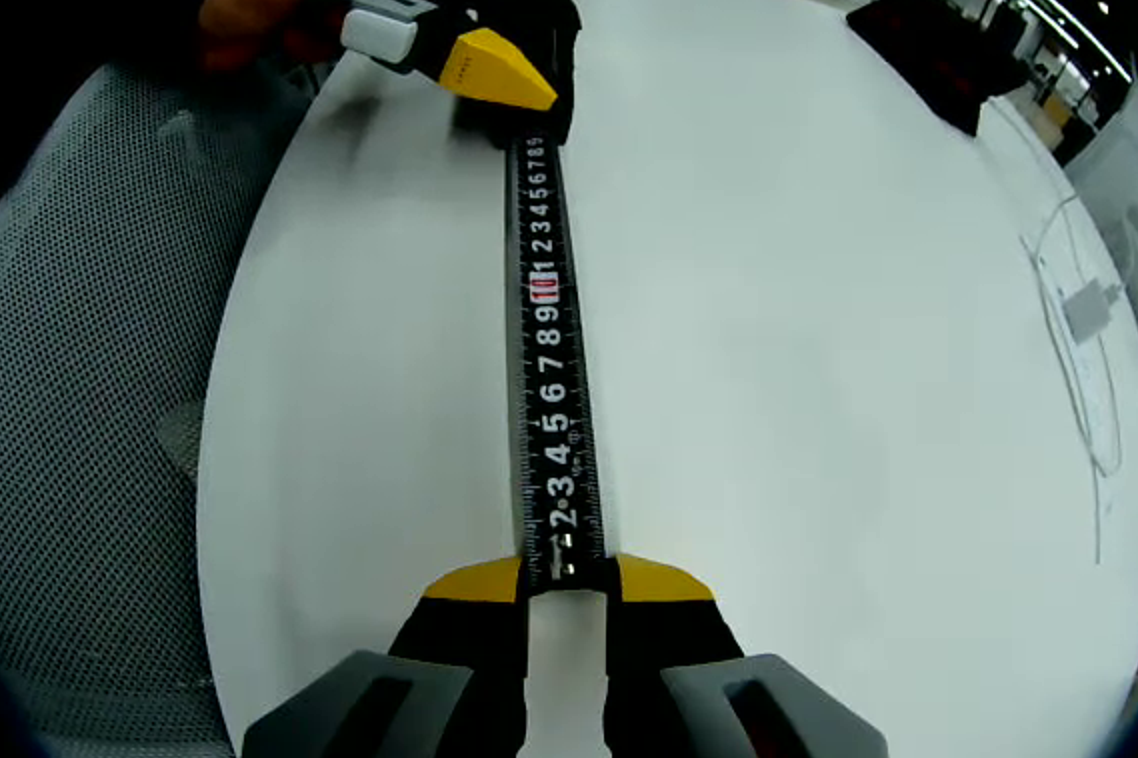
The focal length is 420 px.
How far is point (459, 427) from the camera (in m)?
0.143
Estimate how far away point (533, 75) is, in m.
0.152
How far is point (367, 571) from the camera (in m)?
0.122
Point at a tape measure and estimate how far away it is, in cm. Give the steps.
Position in the image: (553, 447)
Edge pixels: (510, 367), (582, 359)
Size in pixels = sqrt((582 - 510)^2 + (367 - 359)^2) = 72 px
Actual size ≈ 2.2 cm
Distance = focal length * actual size / size in pixels = 420 * 2.2 / 72 = 12.8 cm
